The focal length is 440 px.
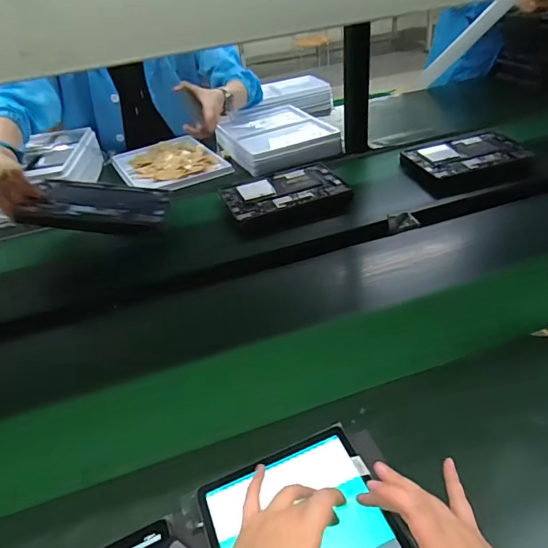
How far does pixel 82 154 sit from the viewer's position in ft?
3.50

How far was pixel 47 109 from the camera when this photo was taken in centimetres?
105.5

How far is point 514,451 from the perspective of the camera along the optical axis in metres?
0.48

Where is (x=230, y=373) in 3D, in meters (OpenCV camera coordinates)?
(-0.080, 0.181, 0.809)

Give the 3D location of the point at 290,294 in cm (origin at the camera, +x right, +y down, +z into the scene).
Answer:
(3.3, 4.0, 87.5)

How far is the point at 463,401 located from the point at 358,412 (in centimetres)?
12.3

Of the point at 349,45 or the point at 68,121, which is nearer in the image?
the point at 349,45

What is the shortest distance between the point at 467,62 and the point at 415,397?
4.567ft

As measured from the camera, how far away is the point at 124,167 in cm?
118.9

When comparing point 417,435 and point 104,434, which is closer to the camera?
point 417,435

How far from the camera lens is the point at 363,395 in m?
0.55

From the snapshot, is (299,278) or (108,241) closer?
(108,241)

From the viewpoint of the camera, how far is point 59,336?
0.70 metres

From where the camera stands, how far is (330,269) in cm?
88.1

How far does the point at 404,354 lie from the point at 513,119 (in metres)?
1.16

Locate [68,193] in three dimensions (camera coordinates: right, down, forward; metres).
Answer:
(-0.389, -0.152, 0.838)

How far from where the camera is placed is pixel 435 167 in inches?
38.86

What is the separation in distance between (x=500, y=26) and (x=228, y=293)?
1231 millimetres

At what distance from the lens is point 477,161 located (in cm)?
98.1

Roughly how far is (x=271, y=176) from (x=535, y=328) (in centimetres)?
61.4

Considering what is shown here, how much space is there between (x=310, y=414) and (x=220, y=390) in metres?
0.29

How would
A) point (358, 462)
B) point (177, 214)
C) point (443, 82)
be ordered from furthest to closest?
point (443, 82) > point (177, 214) > point (358, 462)

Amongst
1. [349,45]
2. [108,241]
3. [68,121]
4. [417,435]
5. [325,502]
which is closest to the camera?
[325,502]
